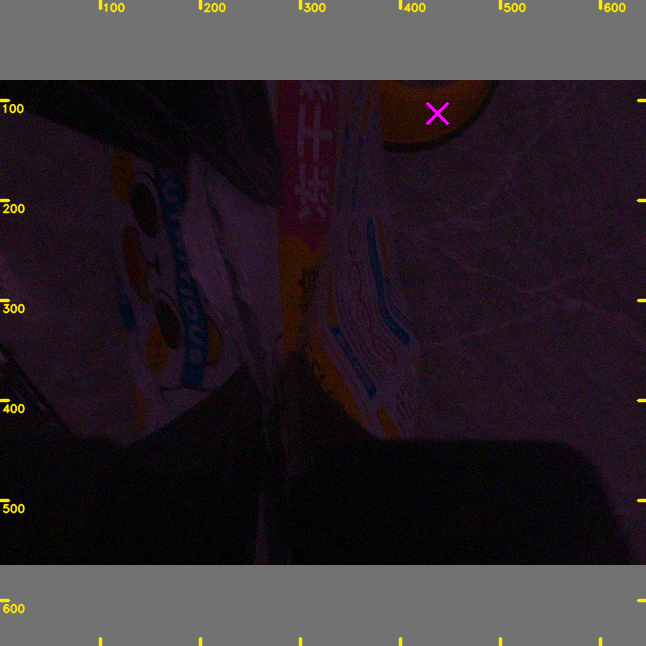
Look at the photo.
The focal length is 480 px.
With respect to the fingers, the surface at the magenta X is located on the right.
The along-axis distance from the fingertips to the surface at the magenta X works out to 11.8 in.
